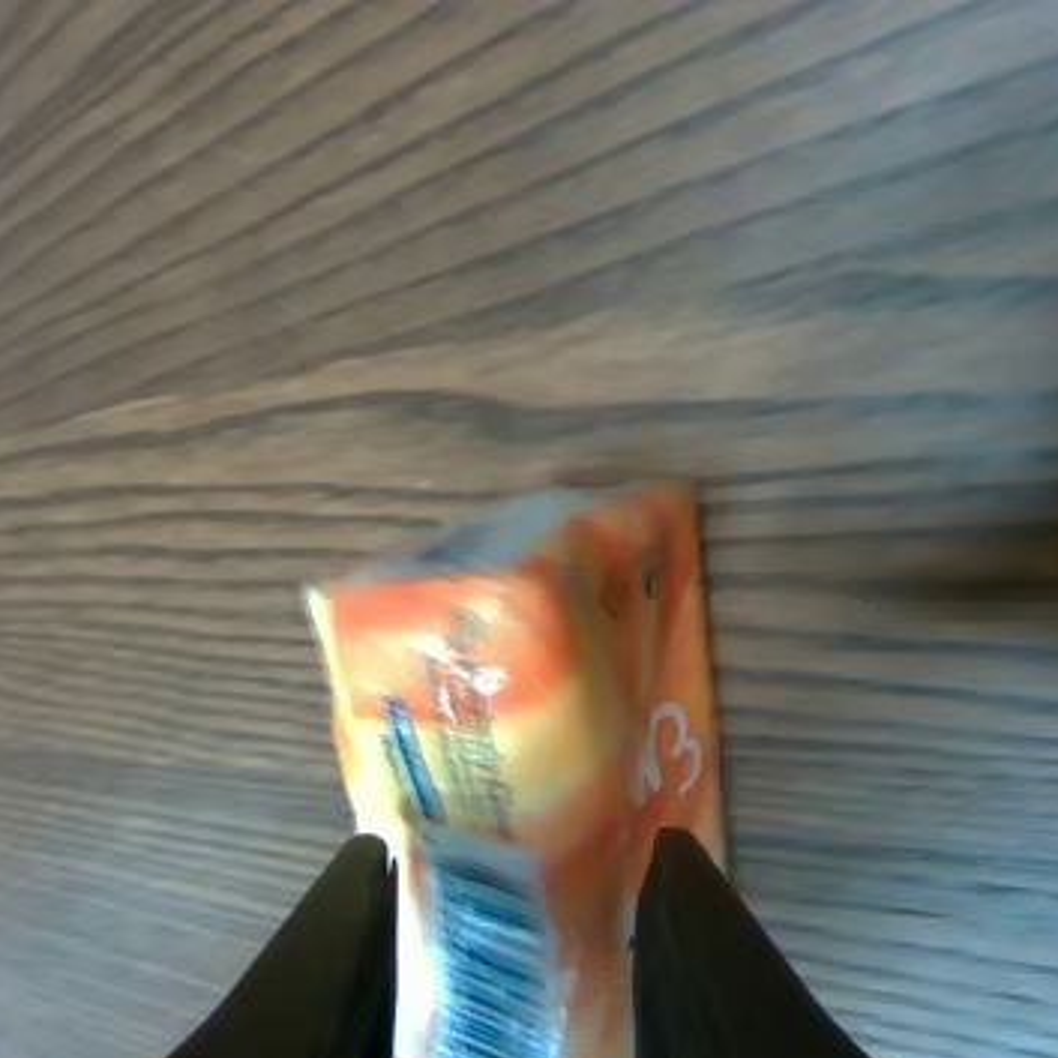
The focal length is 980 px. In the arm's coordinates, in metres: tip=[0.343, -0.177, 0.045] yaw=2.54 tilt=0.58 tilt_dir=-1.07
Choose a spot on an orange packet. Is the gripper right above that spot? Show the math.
Orange packet: at (514, 642)
Where the gripper would land: (491, 886)
Offset right in the picture ≈ 0.004 m
Offset up in the picture ≈ 0.027 m
Picture right, in the arm's axes = (cos(yaw), sin(yaw)) = (cos(2.54), sin(2.54)) = (-0.824, 0.566)
Picture up, in the arm's axes = (-sin(yaw), cos(yaw)) = (-0.566, -0.824)
Move = offset right * picture right + offset up * picture up = 0.004 * (-0.824, 0.566) + 0.027 * (-0.566, -0.824) = (-0.019, -0.020) m
Target = tip + move = (0.343, -0.177) + (-0.019, -0.020) = (0.324, -0.197) m
Length of the move = sqrt((-0.019)^2 + (-0.020)^2) = 0.028 m
Lined up (within 0.02 m)? 0.028 >= 0.02, so no
